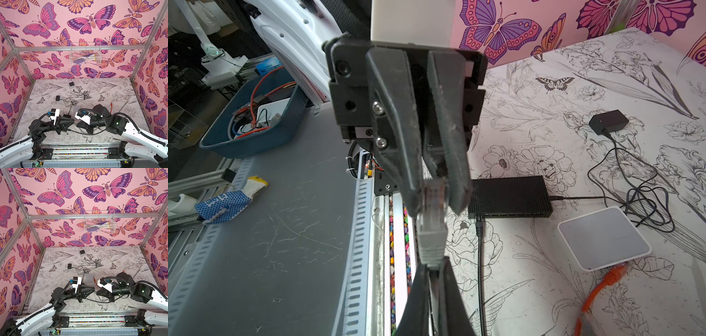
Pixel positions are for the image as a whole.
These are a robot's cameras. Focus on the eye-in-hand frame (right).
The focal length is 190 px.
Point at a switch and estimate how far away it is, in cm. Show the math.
Position in the image: (508, 196)
Endpoints: (510, 177), (511, 217)
Size in pixels = √((511 − 510)² + (217 − 177)²) = 40 px
Actual size ≈ 6.9 cm
Depth = focal length × actual size ÷ size in pixels = 190 × 6.9 ÷ 40 = 32.8 cm
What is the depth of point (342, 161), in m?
0.495
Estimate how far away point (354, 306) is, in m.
0.315
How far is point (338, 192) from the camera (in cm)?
44.4
